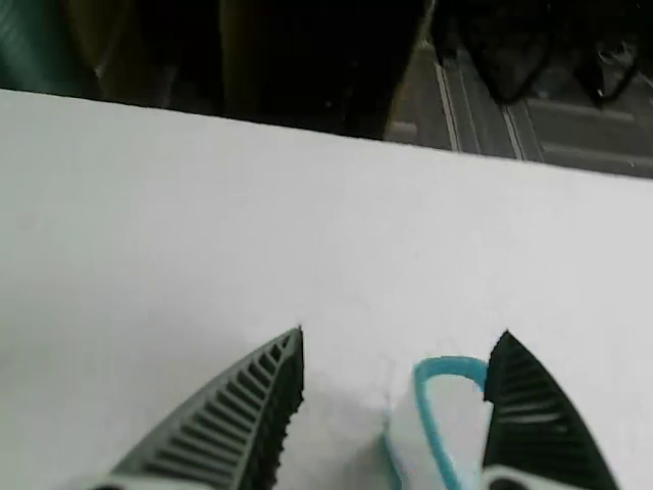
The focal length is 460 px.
- Is distance camera to the surface at (353, 346) smaller than 96 centimeters? Return a boolean.
- True
- Quick one: depth of the surface at (476, 18)?
- Approximately 199.3 centimeters.
- Is the surface at (603, 284) nearer to the point the photo was taken from than the surface at (333, 471)? Return a boolean.
- False
- Depth to the surface at (277, 211), please.
- Approximately 45.7 centimeters.
- Along the viewing direction, how far away is the surface at (295, 234)?
- Approximately 44.6 centimeters.
- camera to the surface at (497, 206) distance pls
- Approximately 50.9 centimeters.
- What's the distance between the surface at (603, 284) and the surface at (497, 206)?
- Approximately 13.1 centimeters.
